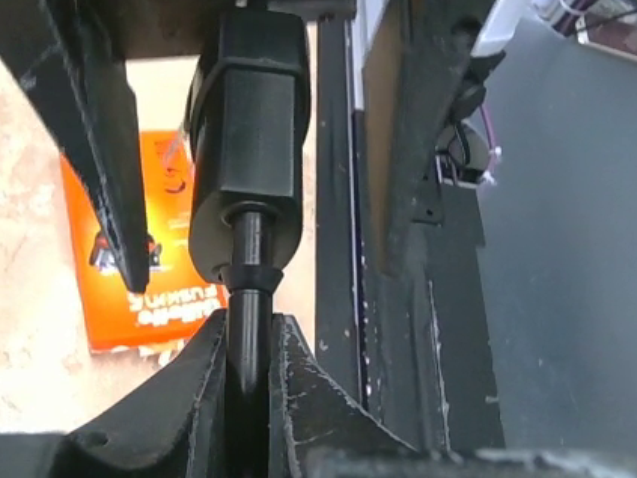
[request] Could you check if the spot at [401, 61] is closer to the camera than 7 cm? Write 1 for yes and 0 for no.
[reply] 0
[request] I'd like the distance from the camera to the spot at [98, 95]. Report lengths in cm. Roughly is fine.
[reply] 15 cm
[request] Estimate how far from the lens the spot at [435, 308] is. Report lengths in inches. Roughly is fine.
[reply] 20 in
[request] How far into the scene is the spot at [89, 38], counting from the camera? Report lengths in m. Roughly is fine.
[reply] 0.14 m
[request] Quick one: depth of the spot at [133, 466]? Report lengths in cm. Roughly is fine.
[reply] 6 cm
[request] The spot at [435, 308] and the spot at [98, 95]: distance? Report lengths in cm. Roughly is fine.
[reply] 40 cm
